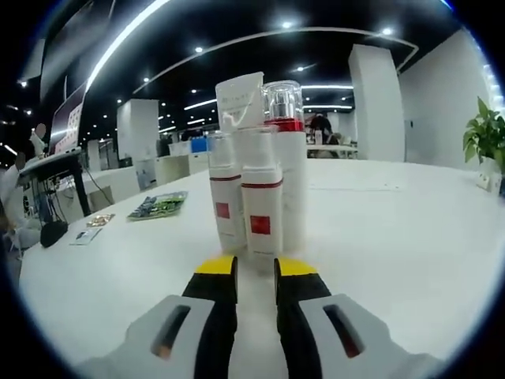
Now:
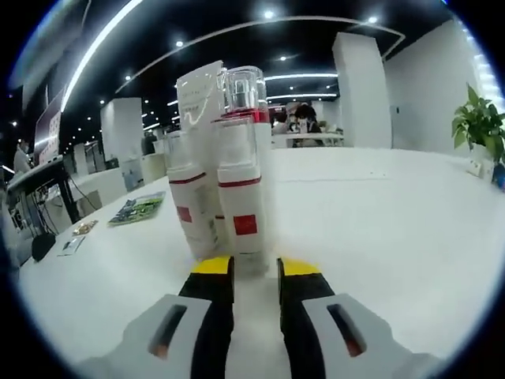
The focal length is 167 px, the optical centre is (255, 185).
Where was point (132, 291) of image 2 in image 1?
[157, 284]
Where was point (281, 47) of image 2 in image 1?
[298, 58]
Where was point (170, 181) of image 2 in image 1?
[211, 178]
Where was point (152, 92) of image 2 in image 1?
[170, 96]
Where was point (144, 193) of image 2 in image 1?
[164, 192]
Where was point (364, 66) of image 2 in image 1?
[379, 79]
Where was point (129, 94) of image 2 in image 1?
[147, 95]
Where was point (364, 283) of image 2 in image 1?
[380, 279]
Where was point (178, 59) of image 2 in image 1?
[197, 65]
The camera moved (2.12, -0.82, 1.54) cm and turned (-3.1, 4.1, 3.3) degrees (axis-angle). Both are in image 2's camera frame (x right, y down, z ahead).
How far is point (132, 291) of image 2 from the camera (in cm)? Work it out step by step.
Match in image 1: (157, 284)
Lens distortion: too large to triangulate
Depth ≈ 10.7 cm
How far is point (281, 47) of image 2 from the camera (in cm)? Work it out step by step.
Match in image 1: (298, 58)
Lens distortion: too large to triangulate
Depth ≈ 253.4 cm
